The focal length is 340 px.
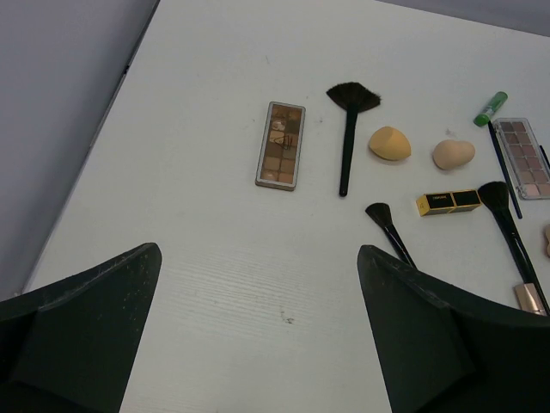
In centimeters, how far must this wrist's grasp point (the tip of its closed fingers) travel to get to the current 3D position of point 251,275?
23.9

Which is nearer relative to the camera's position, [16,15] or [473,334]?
[473,334]

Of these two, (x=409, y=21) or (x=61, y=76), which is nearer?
(x=61, y=76)

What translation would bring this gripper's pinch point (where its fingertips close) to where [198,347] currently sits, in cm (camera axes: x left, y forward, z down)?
(6.9, 20.0, 12.4)

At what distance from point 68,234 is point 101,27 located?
0.295 meters

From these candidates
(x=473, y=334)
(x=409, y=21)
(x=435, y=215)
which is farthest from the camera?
(x=409, y=21)

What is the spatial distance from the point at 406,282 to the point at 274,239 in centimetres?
30.3

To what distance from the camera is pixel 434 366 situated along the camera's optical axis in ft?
0.270

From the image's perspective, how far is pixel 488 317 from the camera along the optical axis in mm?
69

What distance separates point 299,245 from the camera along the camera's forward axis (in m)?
0.399

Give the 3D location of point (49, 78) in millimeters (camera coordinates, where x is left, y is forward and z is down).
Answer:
(257, 385, -155)

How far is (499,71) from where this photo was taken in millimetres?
530

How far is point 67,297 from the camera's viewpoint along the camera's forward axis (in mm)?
85

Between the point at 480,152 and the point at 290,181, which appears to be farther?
the point at 480,152

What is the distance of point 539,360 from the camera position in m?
0.052

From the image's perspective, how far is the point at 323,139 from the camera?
1.504 feet

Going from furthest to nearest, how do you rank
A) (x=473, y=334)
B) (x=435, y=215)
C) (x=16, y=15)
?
(x=435, y=215), (x=16, y=15), (x=473, y=334)

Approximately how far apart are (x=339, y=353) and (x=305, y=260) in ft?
0.349

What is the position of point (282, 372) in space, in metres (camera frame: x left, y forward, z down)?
(-0.012, 0.345, 0.166)

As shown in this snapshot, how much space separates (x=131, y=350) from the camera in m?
0.119

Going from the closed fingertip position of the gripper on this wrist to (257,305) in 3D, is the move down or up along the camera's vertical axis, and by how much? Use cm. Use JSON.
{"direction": "down", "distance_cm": 8.6}

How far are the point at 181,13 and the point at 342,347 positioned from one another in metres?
0.538

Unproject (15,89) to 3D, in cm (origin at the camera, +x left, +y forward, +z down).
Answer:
(26.2, 34.0, -12.6)

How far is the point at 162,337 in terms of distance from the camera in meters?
0.351

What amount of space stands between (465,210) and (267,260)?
0.263 metres

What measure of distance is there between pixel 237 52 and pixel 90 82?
21.3 cm

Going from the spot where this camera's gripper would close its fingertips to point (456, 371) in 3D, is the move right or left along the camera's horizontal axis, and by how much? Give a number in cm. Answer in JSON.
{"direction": "right", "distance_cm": 4.7}
